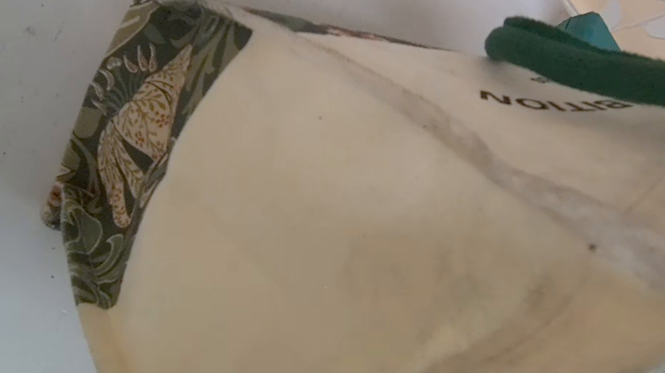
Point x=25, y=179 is 0.000 m above the table.
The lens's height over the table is 0.253 m.
